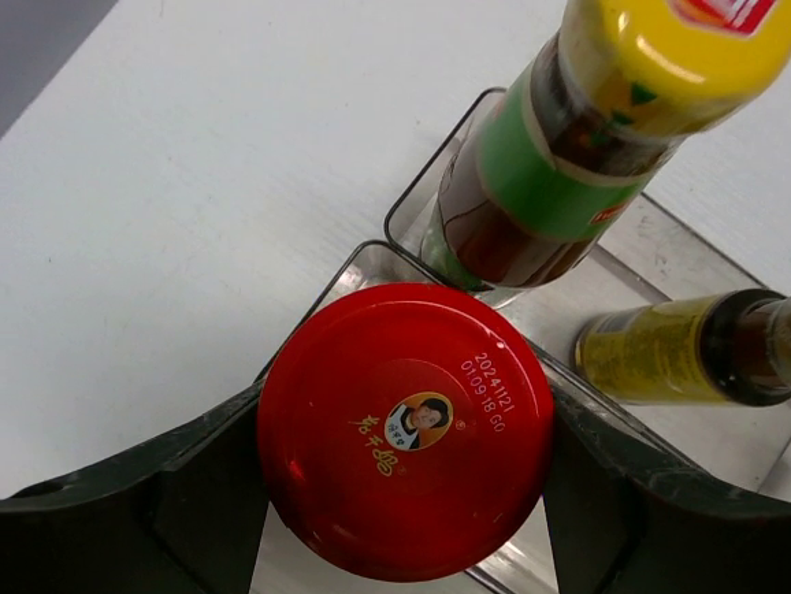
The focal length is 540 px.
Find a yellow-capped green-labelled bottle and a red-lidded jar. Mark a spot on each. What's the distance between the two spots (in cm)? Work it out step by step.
Yellow-capped green-labelled bottle: pixel (634, 75), depth ≈ 7.6 cm
Red-lidded jar: pixel (405, 409), depth ≈ 11.4 cm
Difference in the image plane ≈ 6.3 cm
Depth difference = 11.4 − 7.6 = 3.8 cm
Distance = √(difference in the image plane² + depth difference²) = √(6.3² + 3.8²) = 7.4 cm
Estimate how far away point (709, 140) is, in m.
0.280
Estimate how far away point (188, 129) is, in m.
0.256
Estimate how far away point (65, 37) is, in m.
0.256
